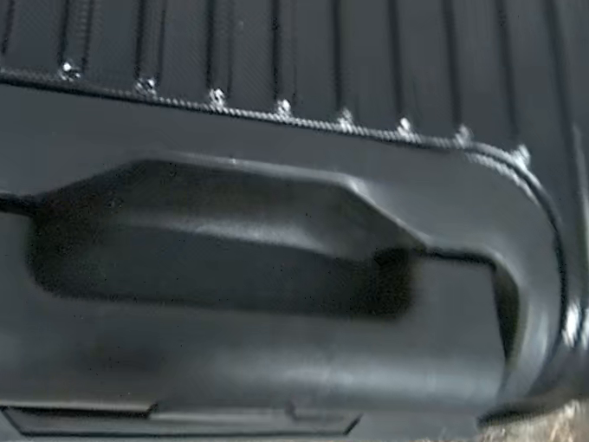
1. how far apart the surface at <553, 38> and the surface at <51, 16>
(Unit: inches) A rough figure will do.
Around 5in.
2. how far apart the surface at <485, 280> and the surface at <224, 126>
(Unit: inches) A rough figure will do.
Around 3in.
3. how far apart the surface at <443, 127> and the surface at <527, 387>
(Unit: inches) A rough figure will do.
Around 3in.
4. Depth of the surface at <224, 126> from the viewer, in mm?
Maybe 134mm.
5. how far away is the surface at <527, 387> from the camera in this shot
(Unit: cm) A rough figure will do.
17cm or so.
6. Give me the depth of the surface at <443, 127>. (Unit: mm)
About 156mm.
